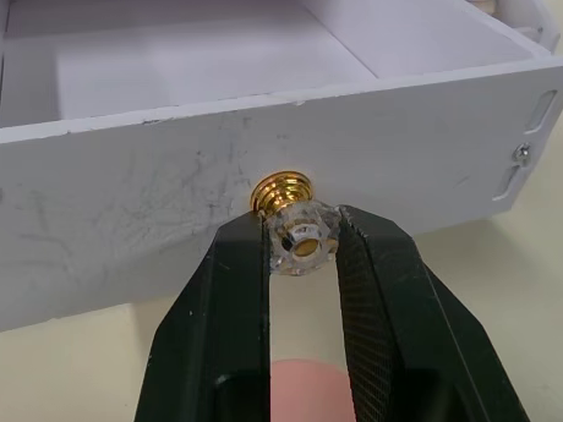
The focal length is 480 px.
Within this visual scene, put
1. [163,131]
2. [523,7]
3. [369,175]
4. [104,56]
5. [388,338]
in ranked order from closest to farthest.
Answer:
[388,338] < [163,131] < [369,175] < [104,56] < [523,7]

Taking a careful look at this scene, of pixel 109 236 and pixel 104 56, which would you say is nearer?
pixel 109 236

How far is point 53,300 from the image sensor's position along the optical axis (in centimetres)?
10.3

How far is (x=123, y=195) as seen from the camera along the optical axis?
0.091 meters

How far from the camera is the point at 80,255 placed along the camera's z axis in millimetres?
97

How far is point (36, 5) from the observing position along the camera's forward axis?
20.3 centimetres

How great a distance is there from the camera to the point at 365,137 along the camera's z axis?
3.89 inches

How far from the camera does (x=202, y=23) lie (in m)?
0.205

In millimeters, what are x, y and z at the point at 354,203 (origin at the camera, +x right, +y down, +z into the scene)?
(16, -2, 112)

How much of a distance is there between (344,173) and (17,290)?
0.239 feet

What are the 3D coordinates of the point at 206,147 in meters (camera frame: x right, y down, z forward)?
(-0.014, -0.012, 0.090)

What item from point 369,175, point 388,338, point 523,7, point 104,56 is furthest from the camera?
point 523,7

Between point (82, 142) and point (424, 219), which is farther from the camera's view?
point (424, 219)

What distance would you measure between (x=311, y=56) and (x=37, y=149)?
13.6cm

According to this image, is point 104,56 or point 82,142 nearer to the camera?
point 82,142

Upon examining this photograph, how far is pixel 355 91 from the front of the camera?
0.091 metres

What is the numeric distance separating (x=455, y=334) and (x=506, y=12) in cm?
24.5

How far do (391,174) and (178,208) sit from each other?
48mm

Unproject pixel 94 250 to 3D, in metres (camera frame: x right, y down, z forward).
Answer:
(-0.039, 0.008, 0.098)

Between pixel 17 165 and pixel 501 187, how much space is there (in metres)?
0.119

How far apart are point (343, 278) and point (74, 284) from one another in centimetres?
5.7

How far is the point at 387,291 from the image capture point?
68 mm

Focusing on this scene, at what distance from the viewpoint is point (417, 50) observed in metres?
0.153
